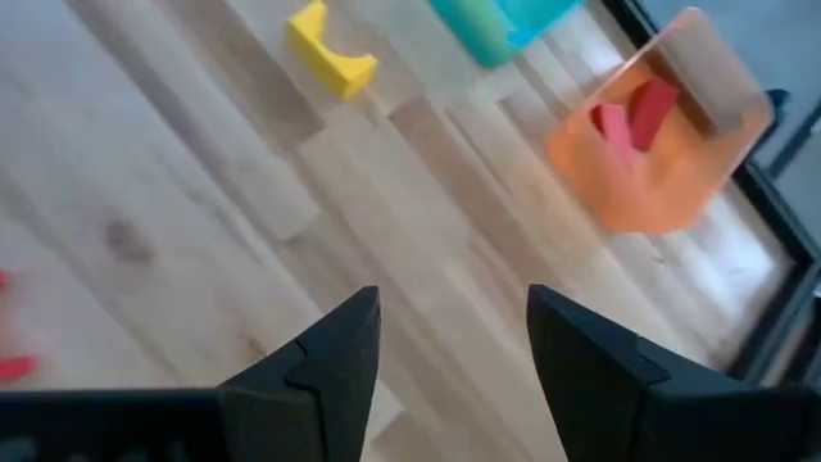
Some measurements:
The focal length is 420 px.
In the direction the fingers point, how far is the red block at <654, 96> ahead of the jaws? No need to be exact. Spell it out. Answer: Thirty-three centimetres.
Measure the sideways offset of the red block at <654, 96> from the jaws. No need to be exact. Spell it out. Answer: Right: twenty-two centimetres.
Distance from the end of the fingers to the orange bin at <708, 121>, please. No need to be exact. Spell it out. Answer: Forty-four centimetres.
how far is the red block at <654, 96> off the gripper line vertically in the hand cam
No need to be exact. Spell it out. Answer: Up: four centimetres.
